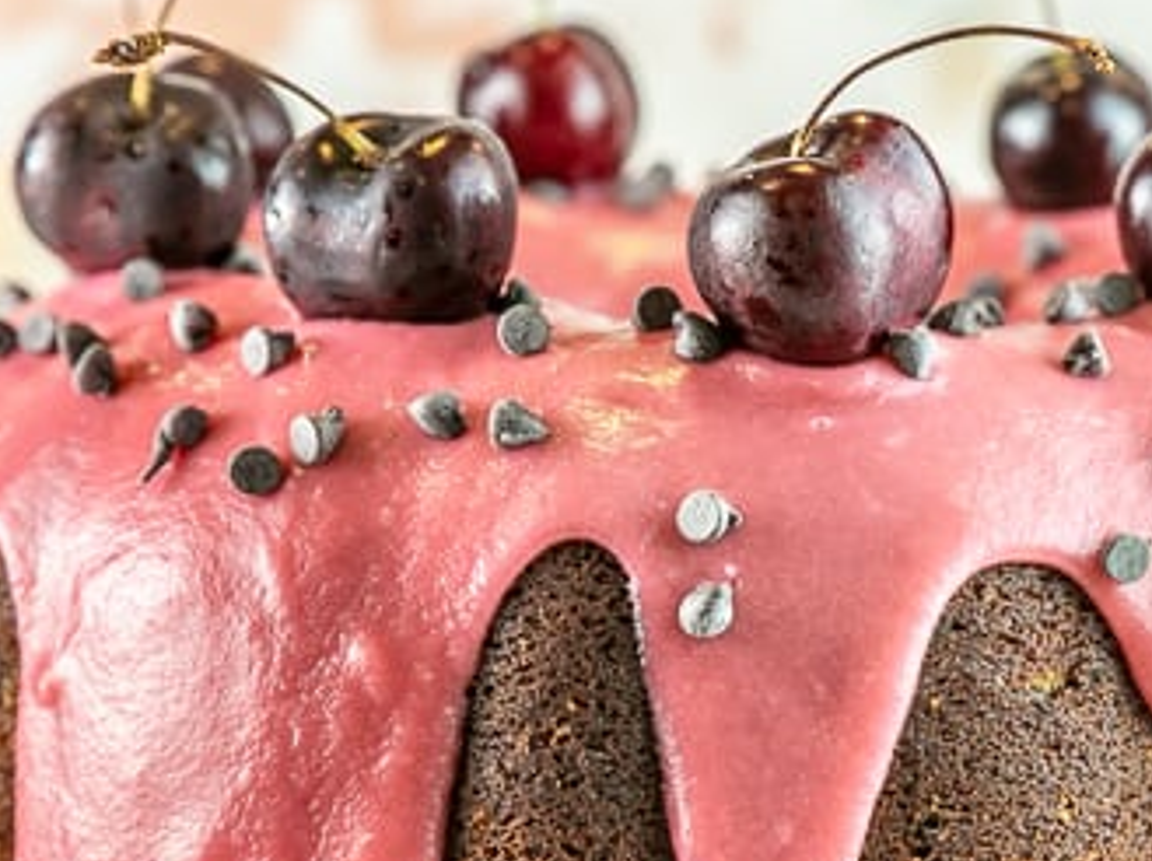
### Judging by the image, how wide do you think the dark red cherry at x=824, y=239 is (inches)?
Approximately 1.1 inches.

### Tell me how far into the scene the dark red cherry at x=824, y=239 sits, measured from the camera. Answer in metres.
Approximately 0.698 metres.

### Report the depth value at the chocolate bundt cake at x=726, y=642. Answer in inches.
Approximately 27.4 inches.

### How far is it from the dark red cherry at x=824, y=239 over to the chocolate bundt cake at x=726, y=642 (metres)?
Approximately 0.053 metres.

